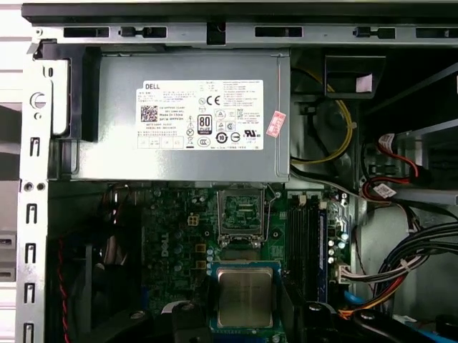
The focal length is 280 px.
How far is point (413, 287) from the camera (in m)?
0.32
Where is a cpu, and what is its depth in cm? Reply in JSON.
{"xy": [245, 296], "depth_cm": 15.1}
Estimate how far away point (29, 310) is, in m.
0.16
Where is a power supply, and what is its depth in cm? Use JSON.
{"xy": [182, 115], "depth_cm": 17.2}
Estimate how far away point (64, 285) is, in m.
0.17
